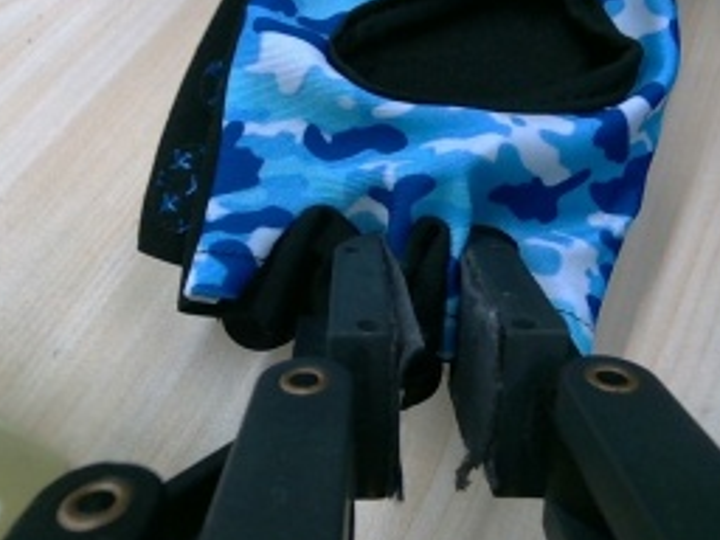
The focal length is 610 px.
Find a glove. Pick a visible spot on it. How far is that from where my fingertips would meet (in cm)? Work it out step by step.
Where the fingertips would meet: pixel (423, 279), depth ~ 11.4 cm
Glove: pixel (431, 74), depth ~ 10.5 cm
Forward = object depth - fingertip depth = 10.5 - 11.4 = -0.9 cm
Right of the fingertips ~ 0.1 cm
Down from the fingertips ~ -3.6 cm
Straight-line distance = sqrt(forward**2 + right**2 + down**2) = sqrt((-0.9)**2 + 0.1**2 + (-3.6)**2) = 3.7 cm
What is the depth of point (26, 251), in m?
0.162
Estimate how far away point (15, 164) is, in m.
0.178
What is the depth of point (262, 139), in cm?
9.5
